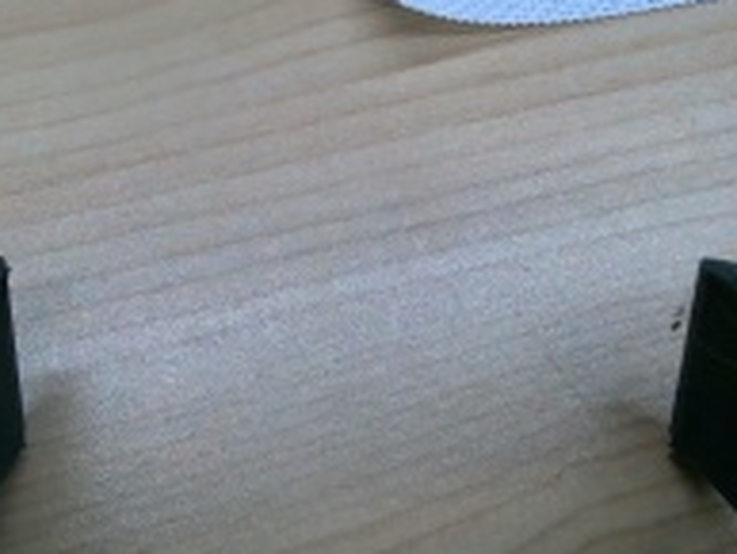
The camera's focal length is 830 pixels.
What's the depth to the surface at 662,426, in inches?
4.3 inches
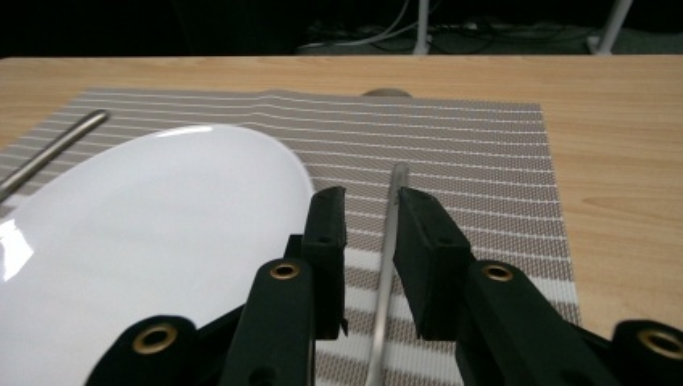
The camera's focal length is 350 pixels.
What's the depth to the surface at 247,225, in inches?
8.2 inches
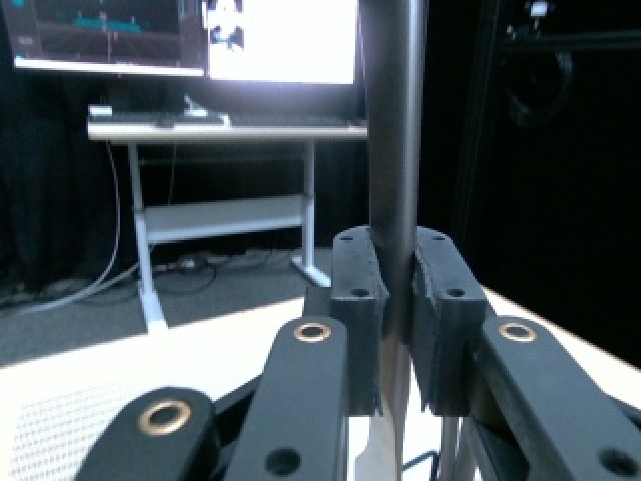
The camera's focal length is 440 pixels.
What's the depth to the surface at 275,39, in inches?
68.3 inches
